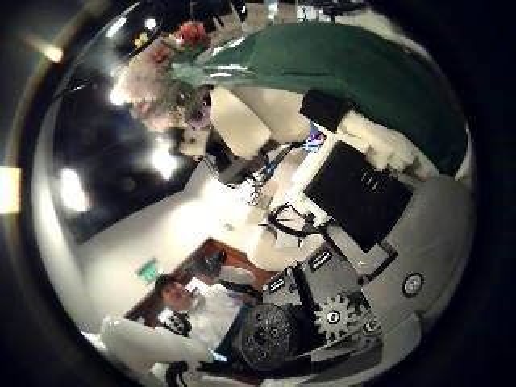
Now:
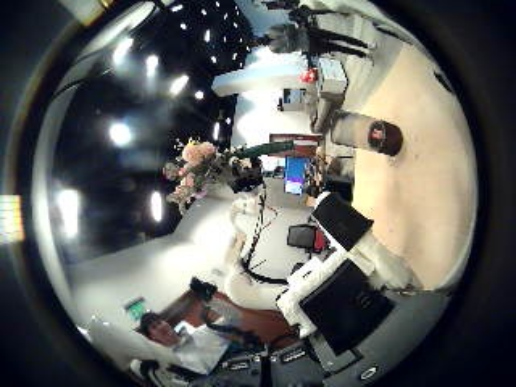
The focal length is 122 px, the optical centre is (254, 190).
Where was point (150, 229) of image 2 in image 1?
[159, 189]
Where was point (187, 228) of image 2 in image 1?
[195, 183]
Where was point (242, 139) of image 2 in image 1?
hidden
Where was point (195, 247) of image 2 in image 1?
[205, 201]
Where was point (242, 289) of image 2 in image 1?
[267, 249]
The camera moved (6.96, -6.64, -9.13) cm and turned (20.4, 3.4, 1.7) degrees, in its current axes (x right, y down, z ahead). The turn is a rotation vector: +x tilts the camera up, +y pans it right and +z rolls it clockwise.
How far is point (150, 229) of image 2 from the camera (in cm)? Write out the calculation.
Match in image 1: (159, 189)
Lens distortion: too large to triangulate
Estimated depth ≈ 225.3 cm
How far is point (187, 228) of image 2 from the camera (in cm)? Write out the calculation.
Match in image 1: (195, 183)
Lens distortion: too large to triangulate
Estimated depth ≈ 269.3 cm
